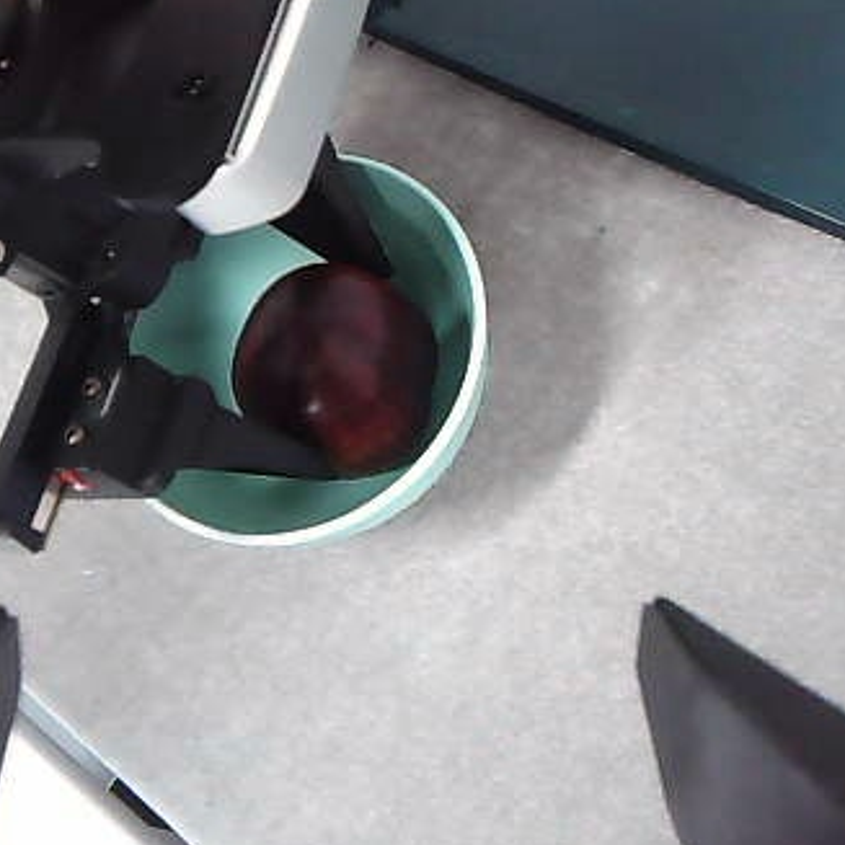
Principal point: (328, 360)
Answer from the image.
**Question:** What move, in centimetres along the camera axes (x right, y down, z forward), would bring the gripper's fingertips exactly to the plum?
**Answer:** 0.2, -3.2, 19.3

